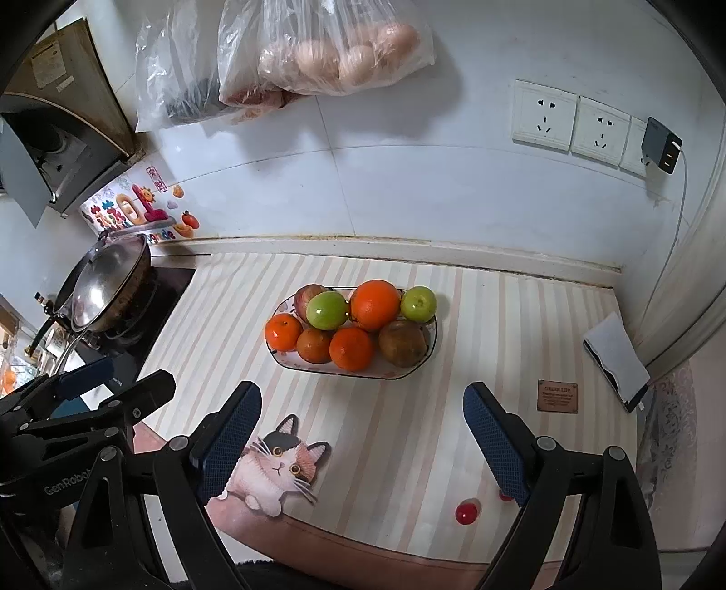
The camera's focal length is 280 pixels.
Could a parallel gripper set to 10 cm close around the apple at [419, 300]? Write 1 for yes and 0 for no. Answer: 1
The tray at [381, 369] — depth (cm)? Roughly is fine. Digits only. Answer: 39
